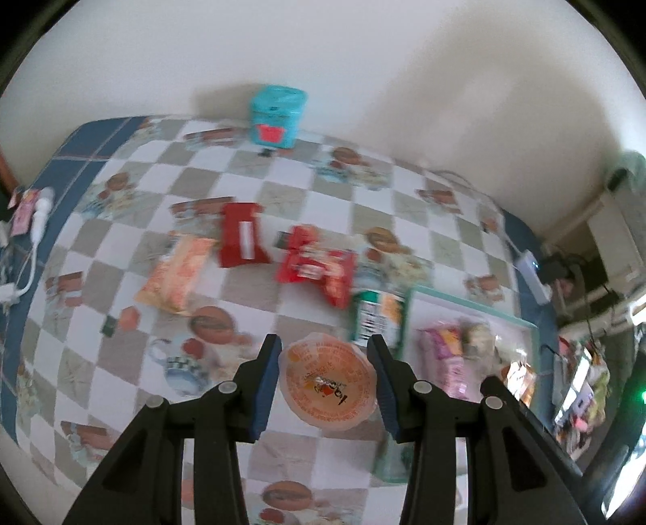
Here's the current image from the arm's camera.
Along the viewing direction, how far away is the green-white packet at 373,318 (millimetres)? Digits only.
258
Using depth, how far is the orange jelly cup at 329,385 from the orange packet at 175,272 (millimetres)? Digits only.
196
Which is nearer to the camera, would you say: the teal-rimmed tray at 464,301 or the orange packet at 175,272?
orange packet
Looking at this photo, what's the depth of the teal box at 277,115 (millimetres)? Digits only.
303
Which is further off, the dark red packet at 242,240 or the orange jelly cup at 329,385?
dark red packet
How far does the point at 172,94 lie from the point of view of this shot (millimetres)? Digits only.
323
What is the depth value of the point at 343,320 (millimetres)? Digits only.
278
